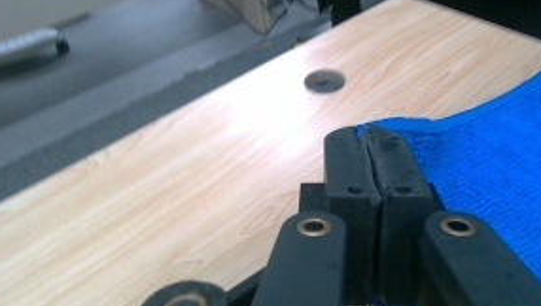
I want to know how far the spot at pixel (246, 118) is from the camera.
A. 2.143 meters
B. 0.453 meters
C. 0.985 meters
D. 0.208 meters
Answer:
B. 0.453 meters
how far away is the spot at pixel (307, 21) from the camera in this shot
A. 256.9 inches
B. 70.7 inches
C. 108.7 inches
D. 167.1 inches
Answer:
B. 70.7 inches
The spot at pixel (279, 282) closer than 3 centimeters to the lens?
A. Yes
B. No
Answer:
B. No
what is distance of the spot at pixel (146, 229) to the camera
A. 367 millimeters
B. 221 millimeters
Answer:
A. 367 millimeters
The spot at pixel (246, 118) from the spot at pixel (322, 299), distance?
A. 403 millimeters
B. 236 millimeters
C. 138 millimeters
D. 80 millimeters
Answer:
A. 403 millimeters
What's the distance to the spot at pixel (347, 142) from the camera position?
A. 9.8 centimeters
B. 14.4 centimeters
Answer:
A. 9.8 centimeters
